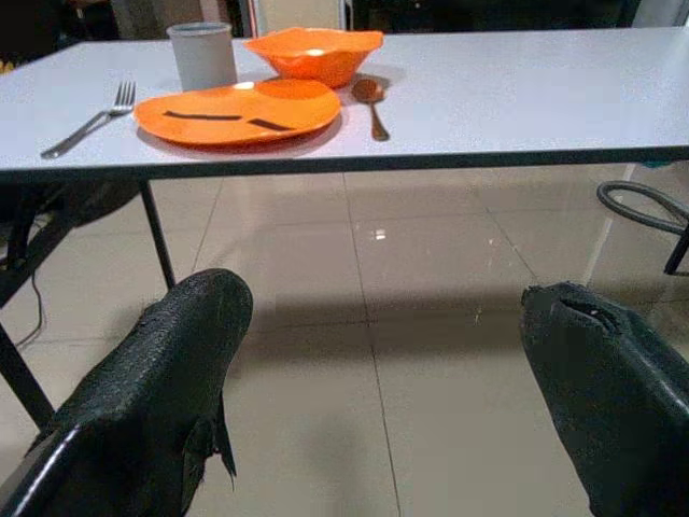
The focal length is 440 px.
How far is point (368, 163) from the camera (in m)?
0.415
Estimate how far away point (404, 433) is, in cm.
89.6
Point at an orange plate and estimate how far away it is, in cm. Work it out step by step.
Location: (281, 108)
Endpoints: (139, 123), (339, 103)
Span in pixels = sqrt((339 - 139)**2 + (123 - 103)**2) = 201 px
Actual span ~ 21.0 cm
Distance = focal length * actual span / span in pixels = 440 * 21.0 / 201 = 46.0 cm
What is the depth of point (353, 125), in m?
0.472
